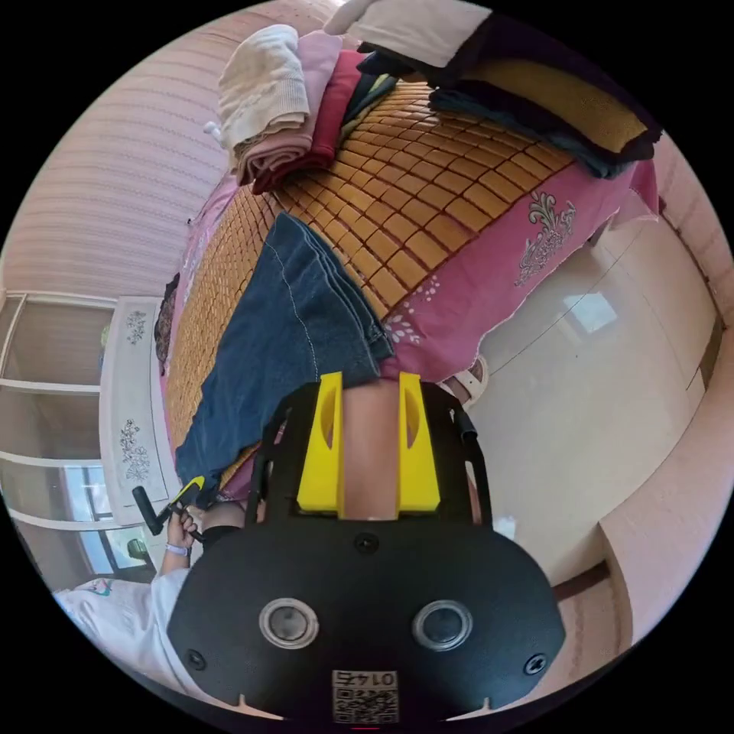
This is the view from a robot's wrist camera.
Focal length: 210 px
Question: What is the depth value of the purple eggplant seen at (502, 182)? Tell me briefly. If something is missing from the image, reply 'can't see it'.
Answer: can't see it

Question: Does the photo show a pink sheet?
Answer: yes

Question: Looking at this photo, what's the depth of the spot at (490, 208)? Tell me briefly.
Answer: The camera is 134 mm from the spot at (490, 208).

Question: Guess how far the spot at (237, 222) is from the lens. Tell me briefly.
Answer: 450 mm or so.

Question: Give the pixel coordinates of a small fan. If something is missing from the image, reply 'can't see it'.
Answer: can't see it

